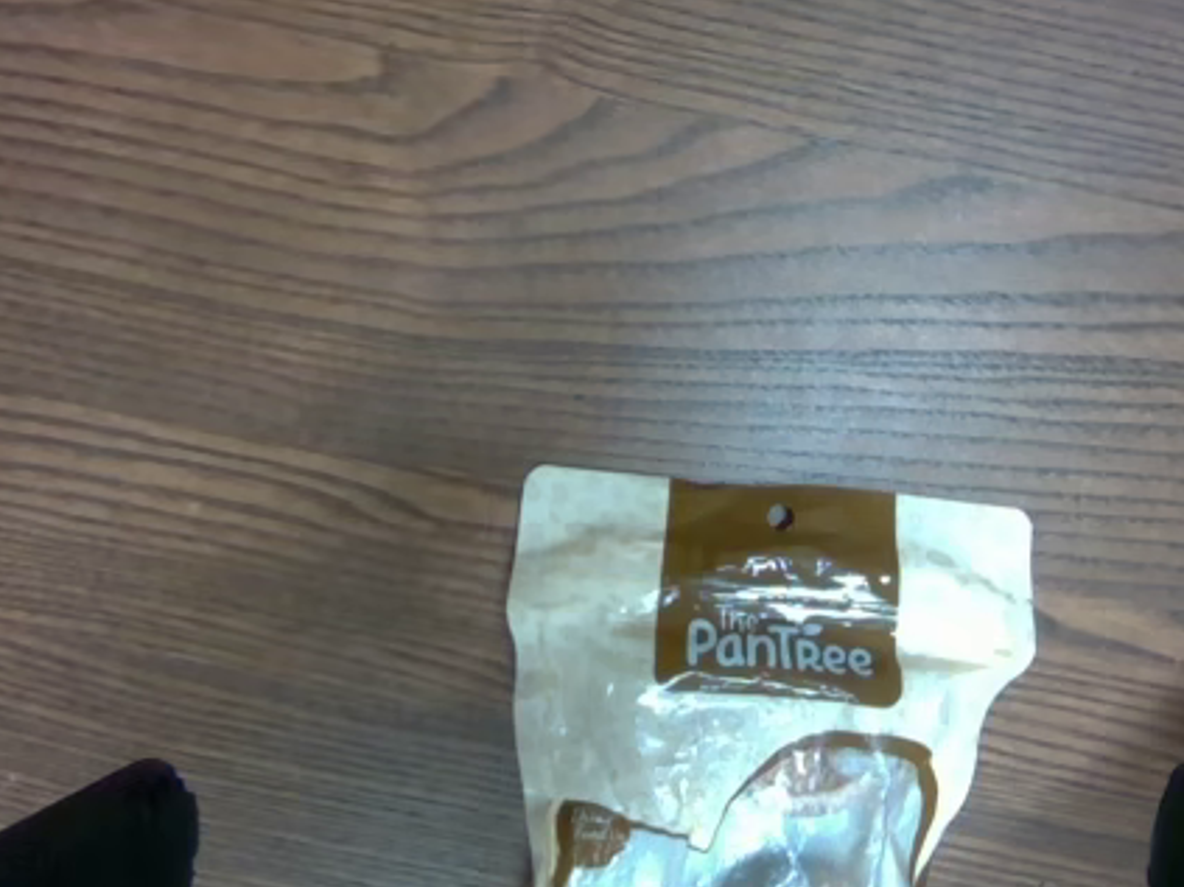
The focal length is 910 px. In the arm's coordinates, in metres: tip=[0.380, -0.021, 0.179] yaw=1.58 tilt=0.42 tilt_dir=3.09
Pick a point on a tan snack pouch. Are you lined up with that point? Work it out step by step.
Tan snack pouch: at (773, 630)
Going straight down, the gripper lands at: (642, 591)
Error right in the image ≈ 0.037 m
Error up in the image ≈ -0.011 m
Image right, in the arm's axes = (cos(yaw), sin(yaw)) = (cos(1.58), sin(1.58)) = (-0.009, 1.000)
Image up, in the arm's axes = (-sin(yaw), cos(yaw)) = (-1.000, -0.009)
Move = error right × image right + error up × image up = 0.037 × (-0.009, 1.000) + (-0.011) × (-1.000, -0.009) = (0.011, 0.037) m
New position = tip + move = (0.380, -0.021) + (0.011, 0.037) = (0.391, 0.016) m
Length of the move = √(0.011² + 0.037²) = 0.039 m
Lined up (within 0.02 m)? 0.039 ≥ 0.02, so no
